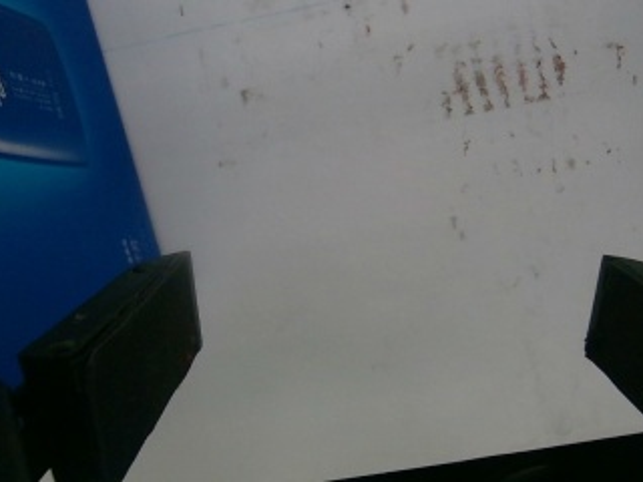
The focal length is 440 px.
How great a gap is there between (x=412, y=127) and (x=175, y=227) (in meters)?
0.16

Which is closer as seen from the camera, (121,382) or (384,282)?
(121,382)

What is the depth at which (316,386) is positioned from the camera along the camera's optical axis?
287 millimetres

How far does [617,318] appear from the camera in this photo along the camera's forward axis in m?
0.08

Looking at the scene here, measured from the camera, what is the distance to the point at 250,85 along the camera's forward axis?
0.26 metres

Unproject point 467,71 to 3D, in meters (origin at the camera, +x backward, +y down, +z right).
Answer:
(-0.245, -0.097, 0.084)

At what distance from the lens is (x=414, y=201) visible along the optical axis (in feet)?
0.85

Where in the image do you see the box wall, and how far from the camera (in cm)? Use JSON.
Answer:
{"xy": [11, 181], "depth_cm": 17.3}

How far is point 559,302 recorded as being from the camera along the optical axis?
10.37 inches

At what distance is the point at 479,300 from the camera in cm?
26.8

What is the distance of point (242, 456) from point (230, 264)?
0.14 m

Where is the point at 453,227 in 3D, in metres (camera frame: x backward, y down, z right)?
(-0.261, -0.008, 0.080)

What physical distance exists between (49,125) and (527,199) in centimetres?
25.2

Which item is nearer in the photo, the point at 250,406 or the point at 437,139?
the point at 437,139

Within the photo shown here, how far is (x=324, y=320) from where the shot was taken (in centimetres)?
27.8

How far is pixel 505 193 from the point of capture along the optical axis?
0.836 ft

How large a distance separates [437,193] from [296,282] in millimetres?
102
